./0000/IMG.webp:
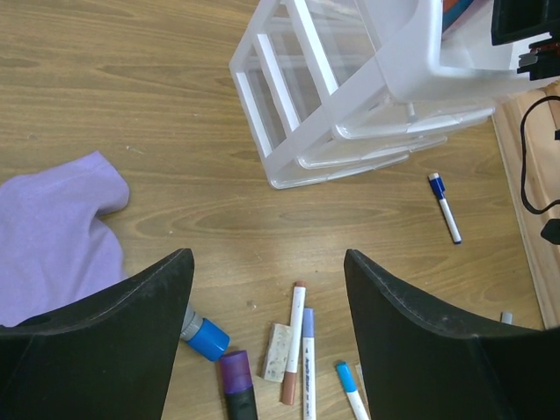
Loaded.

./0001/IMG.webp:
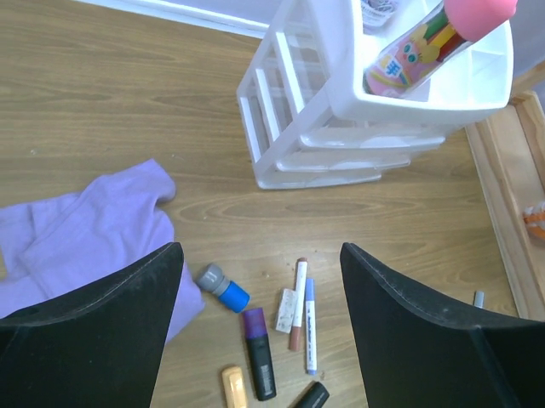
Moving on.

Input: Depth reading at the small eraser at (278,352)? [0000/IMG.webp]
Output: 13 inches.
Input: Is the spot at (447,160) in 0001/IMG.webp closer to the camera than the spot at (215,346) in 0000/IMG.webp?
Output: No.
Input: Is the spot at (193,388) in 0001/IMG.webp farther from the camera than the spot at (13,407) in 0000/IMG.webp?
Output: Yes.
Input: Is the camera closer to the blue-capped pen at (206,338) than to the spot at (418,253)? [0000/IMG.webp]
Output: Yes.
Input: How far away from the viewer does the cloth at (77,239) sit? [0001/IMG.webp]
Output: 14 inches.
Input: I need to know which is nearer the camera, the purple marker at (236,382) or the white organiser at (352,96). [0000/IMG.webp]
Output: The white organiser.
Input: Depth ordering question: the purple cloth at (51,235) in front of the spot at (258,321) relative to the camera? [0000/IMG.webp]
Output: Yes.
